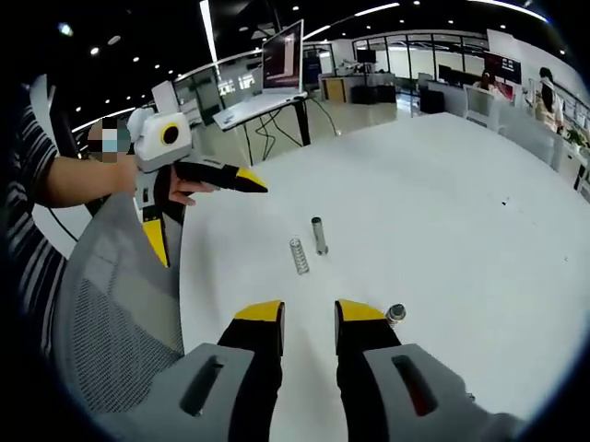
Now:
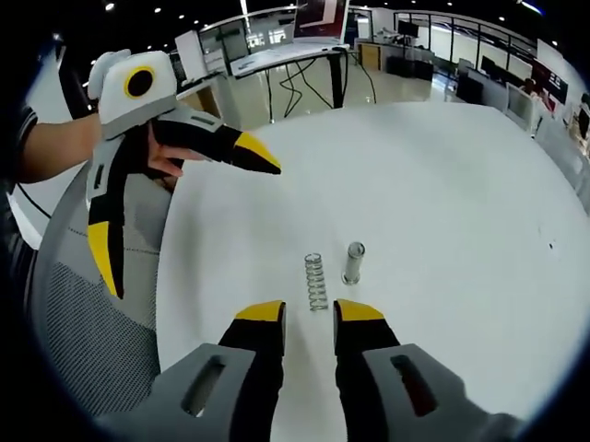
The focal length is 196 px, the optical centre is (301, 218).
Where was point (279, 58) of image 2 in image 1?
[254, 111]
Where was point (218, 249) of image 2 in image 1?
[228, 253]
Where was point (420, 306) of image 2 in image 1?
[378, 261]
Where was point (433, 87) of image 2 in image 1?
[399, 108]
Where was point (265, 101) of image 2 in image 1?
[245, 149]
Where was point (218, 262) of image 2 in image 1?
[229, 261]
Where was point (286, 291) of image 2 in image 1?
[280, 268]
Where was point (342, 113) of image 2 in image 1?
[308, 150]
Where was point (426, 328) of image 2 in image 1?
[386, 274]
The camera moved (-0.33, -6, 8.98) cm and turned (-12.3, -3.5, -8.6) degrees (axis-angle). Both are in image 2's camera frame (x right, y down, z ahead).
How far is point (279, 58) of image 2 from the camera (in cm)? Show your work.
In image 1: (254, 111)
Lens distortion: too large to triangulate
Estimated depth ≈ 29.3 cm
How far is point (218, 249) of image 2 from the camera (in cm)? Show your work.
In image 1: (228, 253)
Lens distortion: too large to triangulate
Estimated depth ≈ 21.0 cm
